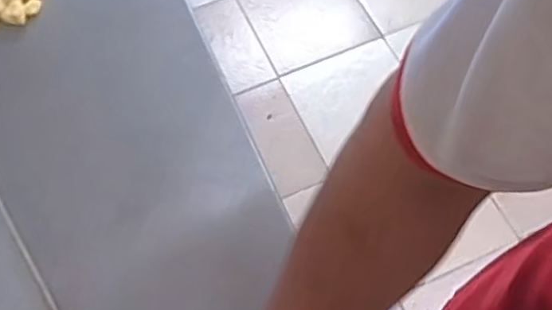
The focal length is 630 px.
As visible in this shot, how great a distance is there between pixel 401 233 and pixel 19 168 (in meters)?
0.37

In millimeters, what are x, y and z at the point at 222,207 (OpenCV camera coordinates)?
(-48, 46, 557)

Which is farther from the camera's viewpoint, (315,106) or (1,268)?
(315,106)

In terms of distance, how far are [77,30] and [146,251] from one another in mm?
259

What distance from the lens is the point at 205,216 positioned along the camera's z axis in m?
0.55

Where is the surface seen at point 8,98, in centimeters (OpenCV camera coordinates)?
(-26.5, -5.5, 60.5)

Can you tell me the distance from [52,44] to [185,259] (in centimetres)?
27.6

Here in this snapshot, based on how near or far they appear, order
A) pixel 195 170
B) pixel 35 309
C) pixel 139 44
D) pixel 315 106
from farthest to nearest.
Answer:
1. pixel 315 106
2. pixel 139 44
3. pixel 195 170
4. pixel 35 309

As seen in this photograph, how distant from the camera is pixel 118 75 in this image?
62.4cm

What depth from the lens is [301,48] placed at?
1640mm

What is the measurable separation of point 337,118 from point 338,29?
0.27 m

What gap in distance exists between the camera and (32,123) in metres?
0.59

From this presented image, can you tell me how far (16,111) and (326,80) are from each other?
42.10 inches

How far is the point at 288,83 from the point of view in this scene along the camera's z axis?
1592 mm

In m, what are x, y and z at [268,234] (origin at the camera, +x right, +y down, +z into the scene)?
(-0.007, 0.068, 0.539)

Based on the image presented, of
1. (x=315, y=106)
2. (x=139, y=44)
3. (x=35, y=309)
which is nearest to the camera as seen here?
(x=35, y=309)

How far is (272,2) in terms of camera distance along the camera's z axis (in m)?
1.70

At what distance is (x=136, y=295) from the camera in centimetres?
52.2

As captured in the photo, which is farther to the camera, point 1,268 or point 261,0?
point 261,0

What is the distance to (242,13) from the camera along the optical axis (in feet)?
5.52

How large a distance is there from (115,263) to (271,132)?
3.280 feet

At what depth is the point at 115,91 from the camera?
616 millimetres

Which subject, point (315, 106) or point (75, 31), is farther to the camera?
point (315, 106)
